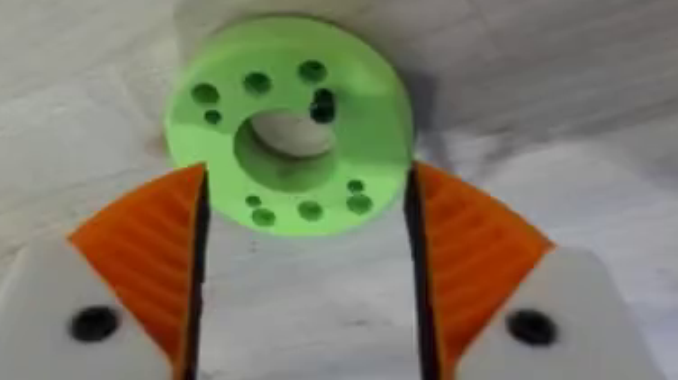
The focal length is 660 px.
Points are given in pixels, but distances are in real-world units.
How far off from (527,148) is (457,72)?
0.042m

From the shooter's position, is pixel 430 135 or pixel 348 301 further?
pixel 348 301

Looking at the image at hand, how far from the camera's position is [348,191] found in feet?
0.792

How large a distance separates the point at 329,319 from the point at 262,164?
0.107m

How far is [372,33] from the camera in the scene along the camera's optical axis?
0.220 meters

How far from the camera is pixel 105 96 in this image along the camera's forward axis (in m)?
0.249

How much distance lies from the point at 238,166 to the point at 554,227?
128 millimetres

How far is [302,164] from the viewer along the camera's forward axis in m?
0.255

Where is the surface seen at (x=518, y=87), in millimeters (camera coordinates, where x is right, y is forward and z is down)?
(61, 229, -36)

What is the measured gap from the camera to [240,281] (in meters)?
0.313

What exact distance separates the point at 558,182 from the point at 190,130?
13.8 centimetres

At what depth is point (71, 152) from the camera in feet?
0.884

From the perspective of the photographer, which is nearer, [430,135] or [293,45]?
[293,45]

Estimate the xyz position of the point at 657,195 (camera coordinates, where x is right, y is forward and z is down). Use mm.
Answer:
(118, 254, 2)

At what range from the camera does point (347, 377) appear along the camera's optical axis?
35.3 cm

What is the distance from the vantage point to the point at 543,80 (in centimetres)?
22.6

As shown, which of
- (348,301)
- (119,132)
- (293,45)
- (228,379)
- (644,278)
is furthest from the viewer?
(228,379)

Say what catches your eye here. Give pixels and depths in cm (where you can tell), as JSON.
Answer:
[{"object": "green round disc", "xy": [289, 123]}, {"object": "small dark screw", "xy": [325, 108], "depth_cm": 20.8}]
